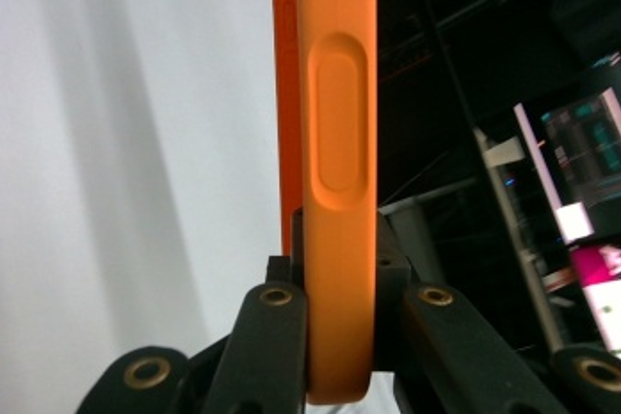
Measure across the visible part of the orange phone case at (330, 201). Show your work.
Actual span ≈ 1.3 cm
Opposite edges: (303, 201), (374, 201)
Span in pixels = 374 - 303 = 71 px
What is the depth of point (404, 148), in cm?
176.4
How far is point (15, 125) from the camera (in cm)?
17.5
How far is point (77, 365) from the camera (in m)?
0.164
